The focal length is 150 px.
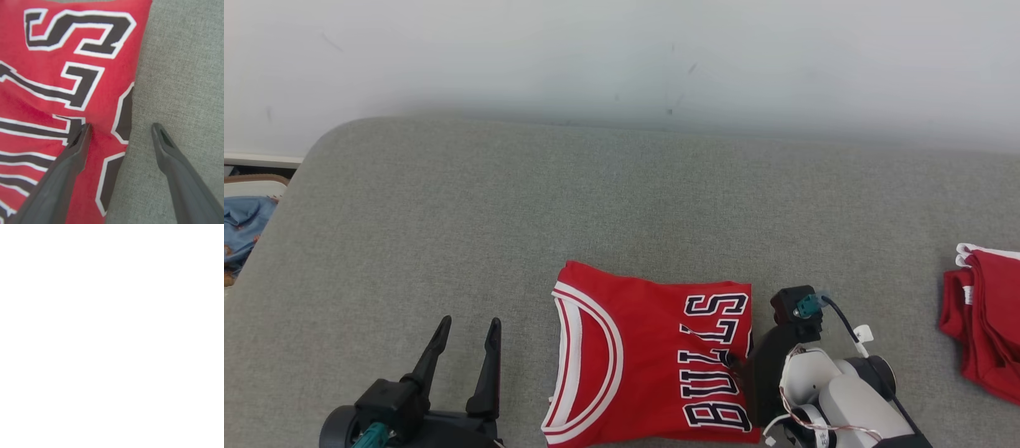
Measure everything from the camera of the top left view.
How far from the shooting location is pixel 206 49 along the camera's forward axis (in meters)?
0.097

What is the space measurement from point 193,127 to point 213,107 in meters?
0.018

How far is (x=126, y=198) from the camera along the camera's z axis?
10.2 centimetres

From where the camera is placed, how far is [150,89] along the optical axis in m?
0.102

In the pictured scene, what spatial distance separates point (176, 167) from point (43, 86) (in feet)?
0.277

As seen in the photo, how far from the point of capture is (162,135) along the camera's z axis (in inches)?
3.57

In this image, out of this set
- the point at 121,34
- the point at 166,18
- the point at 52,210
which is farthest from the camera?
the point at 166,18

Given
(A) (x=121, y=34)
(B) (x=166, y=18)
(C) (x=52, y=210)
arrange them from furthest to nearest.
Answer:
(B) (x=166, y=18) → (A) (x=121, y=34) → (C) (x=52, y=210)

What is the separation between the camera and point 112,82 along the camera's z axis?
0.086 meters

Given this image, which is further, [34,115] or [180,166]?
[34,115]

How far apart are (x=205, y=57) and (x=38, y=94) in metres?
0.109

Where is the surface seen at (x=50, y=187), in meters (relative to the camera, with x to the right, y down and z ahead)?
(-0.024, 0.030, 0.063)

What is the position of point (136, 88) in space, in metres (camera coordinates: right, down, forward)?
(0.017, -0.016, 0.104)

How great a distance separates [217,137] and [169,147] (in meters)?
0.037

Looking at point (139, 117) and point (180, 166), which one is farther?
point (139, 117)

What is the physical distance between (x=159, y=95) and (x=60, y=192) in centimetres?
7.8

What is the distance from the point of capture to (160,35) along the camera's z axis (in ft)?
0.345

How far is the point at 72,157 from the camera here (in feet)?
0.250

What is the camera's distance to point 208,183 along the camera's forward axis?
0.090 m

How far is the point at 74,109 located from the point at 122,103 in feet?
0.092

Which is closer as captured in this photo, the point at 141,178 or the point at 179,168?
the point at 179,168

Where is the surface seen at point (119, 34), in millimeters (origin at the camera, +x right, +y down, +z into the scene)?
(4, -42, 83)

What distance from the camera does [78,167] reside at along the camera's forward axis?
0.080 metres
